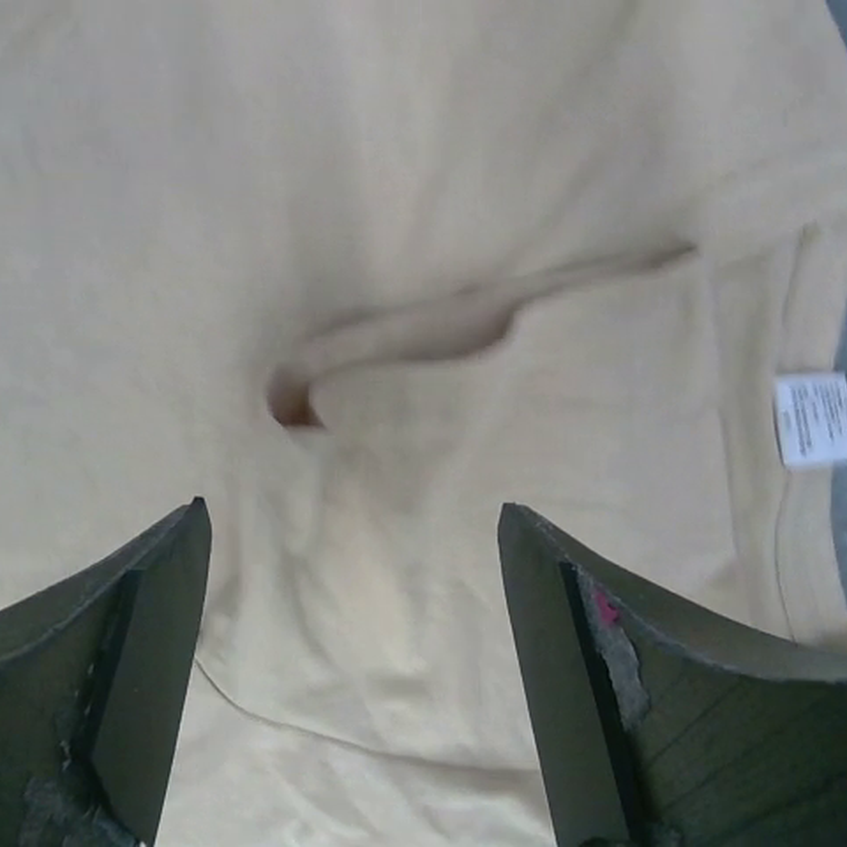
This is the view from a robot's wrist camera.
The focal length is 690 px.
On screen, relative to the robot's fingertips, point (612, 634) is lower.
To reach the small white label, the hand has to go right.
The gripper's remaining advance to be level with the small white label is 3 inches.
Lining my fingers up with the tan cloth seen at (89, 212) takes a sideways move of 3 inches left.
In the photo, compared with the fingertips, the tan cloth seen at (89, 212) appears higher.
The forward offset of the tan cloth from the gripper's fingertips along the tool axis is 4 inches.
